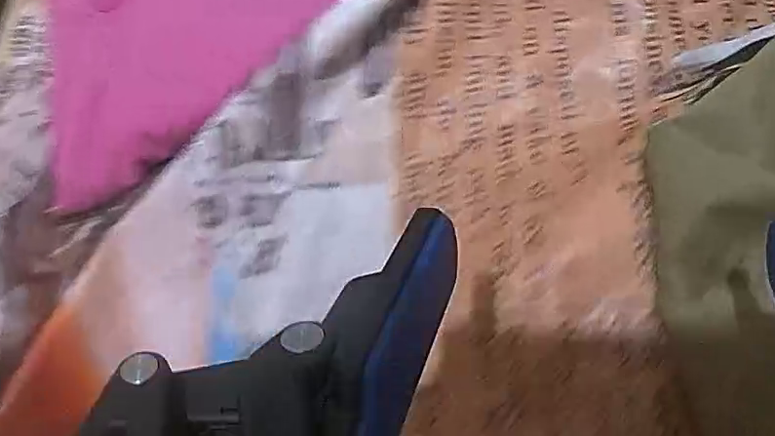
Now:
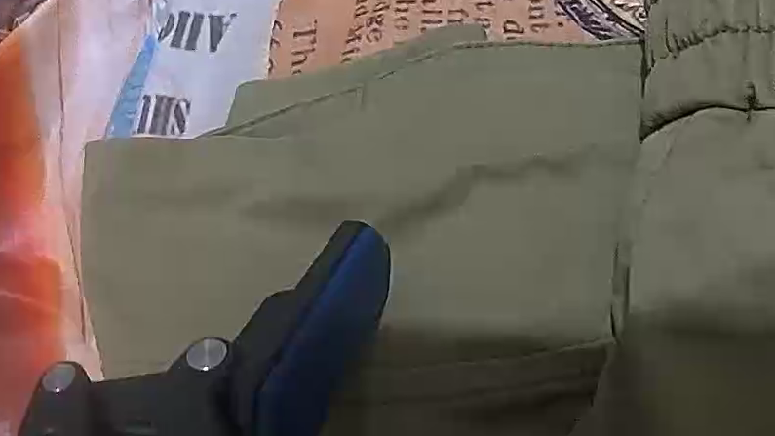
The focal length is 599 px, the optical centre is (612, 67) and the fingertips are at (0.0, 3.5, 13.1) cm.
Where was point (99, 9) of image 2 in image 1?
[151, 270]
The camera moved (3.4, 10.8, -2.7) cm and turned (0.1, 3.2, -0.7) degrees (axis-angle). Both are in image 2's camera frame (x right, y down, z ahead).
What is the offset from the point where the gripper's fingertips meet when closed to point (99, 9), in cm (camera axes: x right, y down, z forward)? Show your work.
Same point in image 1: (151, 270)
Lens distortion: too large to triangulate
Depth ≈ 19.8 cm
Right of the camera ≈ -23.5 cm
Down from the camera ≈ -2.6 cm
From the fingertips = (right, down, depth) - fingertips = (-23.5, -2.6, 19.8) - (0.0, 3.5, 13.1) = (-23.5, -6.1, 6.7) cm
Would closing now pinch that exact spot? no
